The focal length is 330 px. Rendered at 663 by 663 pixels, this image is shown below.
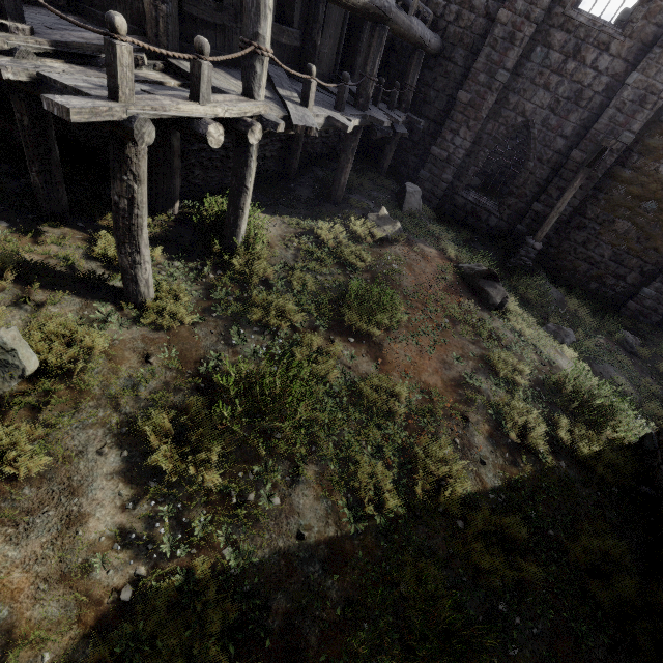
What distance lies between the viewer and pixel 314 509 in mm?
4309

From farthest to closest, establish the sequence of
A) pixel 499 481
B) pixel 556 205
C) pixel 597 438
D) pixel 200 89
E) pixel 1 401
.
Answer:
pixel 556 205
pixel 597 438
pixel 499 481
pixel 200 89
pixel 1 401

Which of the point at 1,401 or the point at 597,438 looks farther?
the point at 597,438

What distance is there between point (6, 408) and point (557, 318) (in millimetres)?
13908

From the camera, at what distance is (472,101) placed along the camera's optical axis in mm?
12516

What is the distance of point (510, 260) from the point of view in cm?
1289

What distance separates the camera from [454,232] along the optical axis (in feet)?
44.0

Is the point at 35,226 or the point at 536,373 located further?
the point at 536,373

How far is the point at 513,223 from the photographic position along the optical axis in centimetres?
1412

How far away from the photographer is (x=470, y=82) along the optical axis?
40.3ft

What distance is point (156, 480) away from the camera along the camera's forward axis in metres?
4.05

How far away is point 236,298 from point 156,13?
190 inches

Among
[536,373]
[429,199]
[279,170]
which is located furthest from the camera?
[429,199]

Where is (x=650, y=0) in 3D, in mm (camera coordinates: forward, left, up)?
(9906, -9519, 9891)

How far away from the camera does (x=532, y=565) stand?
4.43m

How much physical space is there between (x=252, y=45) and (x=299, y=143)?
5.69m

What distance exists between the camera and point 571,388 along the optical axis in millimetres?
6938

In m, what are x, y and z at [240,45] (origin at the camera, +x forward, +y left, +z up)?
(5.15, 1.41, 4.45)

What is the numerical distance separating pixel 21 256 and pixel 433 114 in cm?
1456

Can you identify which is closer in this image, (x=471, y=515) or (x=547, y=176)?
(x=471, y=515)

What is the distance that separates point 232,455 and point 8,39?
6.07 meters

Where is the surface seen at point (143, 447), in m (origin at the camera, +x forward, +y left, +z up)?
(4.23, 2.40, -1.48)

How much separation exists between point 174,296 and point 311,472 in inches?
156
